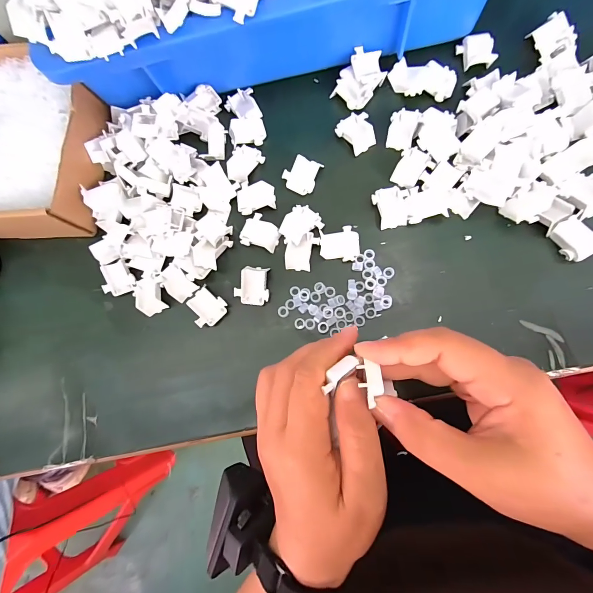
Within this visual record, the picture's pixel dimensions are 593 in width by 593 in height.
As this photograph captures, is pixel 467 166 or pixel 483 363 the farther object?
pixel 467 166

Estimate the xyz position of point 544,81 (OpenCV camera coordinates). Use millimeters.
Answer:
(202, -175, 263)

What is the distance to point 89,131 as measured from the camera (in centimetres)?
29.6

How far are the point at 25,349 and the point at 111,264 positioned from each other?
0.127 meters

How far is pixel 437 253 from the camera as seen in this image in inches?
10.51

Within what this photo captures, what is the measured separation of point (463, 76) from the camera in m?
0.286

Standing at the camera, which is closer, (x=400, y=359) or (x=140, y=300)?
(x=400, y=359)

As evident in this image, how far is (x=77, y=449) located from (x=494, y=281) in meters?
0.372

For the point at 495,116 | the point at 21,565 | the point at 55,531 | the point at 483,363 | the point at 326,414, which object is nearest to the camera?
the point at 483,363

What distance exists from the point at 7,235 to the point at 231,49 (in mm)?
268

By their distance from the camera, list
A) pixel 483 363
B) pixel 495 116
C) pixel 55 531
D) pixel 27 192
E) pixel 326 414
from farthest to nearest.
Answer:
pixel 55 531, pixel 27 192, pixel 495 116, pixel 326 414, pixel 483 363

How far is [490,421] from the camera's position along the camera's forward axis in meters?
0.161

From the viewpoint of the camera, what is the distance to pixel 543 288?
0.251 meters

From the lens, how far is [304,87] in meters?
0.304

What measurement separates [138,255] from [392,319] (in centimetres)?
22.7

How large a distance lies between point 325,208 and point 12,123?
0.970 feet

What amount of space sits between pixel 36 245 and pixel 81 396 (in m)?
0.158

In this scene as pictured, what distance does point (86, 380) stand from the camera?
0.937ft

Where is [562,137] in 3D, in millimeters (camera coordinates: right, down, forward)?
(210, -125, 255)

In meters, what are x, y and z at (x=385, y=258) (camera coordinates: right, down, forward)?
(0.074, -0.032, 0.270)

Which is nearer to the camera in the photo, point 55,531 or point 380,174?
point 380,174

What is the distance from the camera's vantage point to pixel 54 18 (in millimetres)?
225

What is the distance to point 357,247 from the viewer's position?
0.270m
